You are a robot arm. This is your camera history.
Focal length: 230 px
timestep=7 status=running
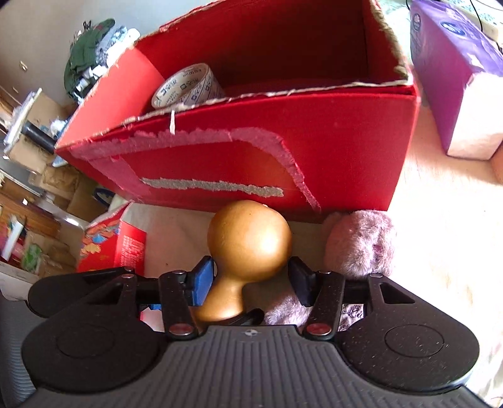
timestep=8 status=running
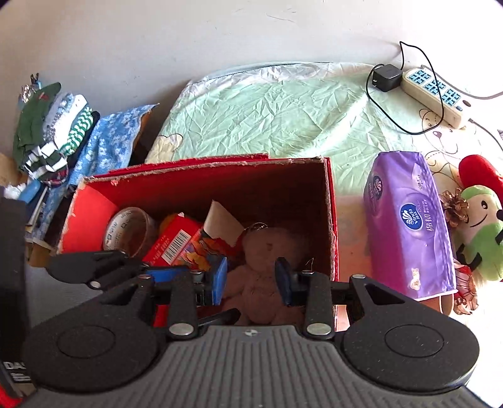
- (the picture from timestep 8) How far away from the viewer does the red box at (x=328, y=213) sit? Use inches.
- 6.2 inches
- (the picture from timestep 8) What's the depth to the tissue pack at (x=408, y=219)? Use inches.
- 6.8 inches
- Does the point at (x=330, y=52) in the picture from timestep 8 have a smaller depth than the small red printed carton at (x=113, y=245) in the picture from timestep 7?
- no
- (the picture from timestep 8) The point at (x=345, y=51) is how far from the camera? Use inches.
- 15.9 inches
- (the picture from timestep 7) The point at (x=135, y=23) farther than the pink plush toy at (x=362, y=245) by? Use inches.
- 17.3 inches
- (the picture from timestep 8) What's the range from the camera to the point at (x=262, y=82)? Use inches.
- 17.8 inches
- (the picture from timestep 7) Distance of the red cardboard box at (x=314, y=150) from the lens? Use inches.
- 3.7 inches
